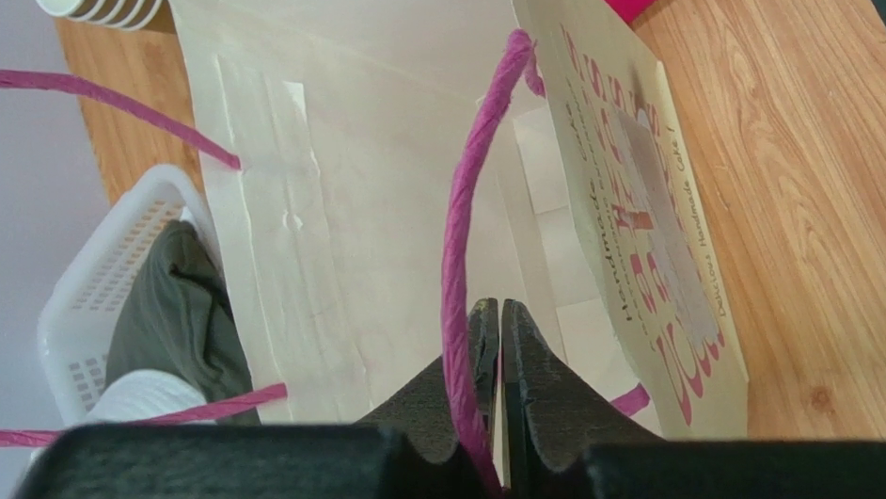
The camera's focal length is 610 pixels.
Check the distance from my fingertips to the paper bag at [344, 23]. About 0.136m
